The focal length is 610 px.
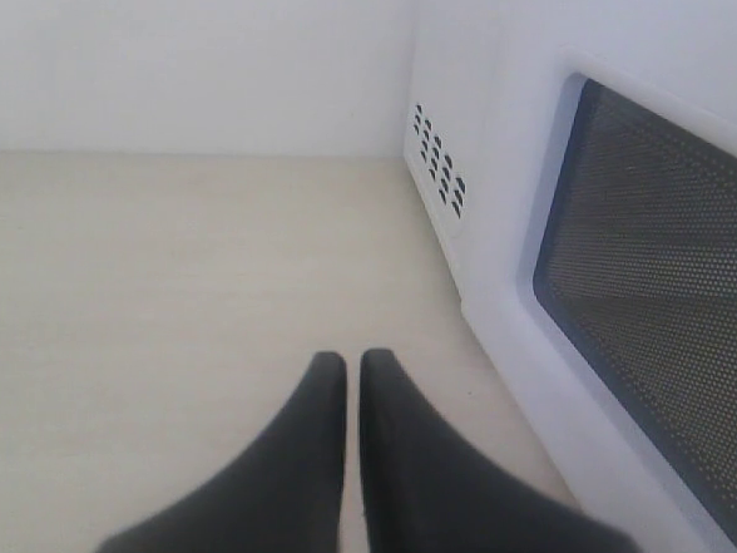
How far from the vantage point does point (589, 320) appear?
0.934 feet

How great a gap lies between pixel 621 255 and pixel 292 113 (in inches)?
16.28

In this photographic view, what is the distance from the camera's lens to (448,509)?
0.064m

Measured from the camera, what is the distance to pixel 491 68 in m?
0.365

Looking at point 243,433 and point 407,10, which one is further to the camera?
point 407,10

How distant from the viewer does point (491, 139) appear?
357 millimetres

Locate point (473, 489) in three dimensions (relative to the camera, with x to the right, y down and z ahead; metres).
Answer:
(0.012, 0.023, 0.070)

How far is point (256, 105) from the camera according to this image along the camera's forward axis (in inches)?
23.32

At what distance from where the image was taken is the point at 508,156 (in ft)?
1.112

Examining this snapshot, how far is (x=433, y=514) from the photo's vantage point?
0.063 m

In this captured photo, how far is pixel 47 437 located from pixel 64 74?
37.9 centimetres

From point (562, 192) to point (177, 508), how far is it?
0.879ft

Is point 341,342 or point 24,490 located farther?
point 341,342

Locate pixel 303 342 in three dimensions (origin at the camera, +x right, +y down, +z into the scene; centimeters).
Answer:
(-4.0, 4.1, 38.6)

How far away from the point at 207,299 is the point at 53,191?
0.705ft

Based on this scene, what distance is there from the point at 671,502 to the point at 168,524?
21.9 cm

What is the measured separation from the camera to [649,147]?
0.238 meters

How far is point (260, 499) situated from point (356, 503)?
9.77 inches

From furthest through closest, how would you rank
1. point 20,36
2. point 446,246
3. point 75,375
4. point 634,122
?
point 20,36 → point 446,246 → point 75,375 → point 634,122

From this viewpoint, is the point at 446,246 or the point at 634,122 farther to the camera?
the point at 446,246

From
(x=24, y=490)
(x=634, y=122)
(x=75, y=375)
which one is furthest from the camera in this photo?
(x=75, y=375)

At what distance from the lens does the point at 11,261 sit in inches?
17.09

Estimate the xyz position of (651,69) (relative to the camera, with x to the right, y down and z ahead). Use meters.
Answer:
(0.100, -0.074, 0.221)
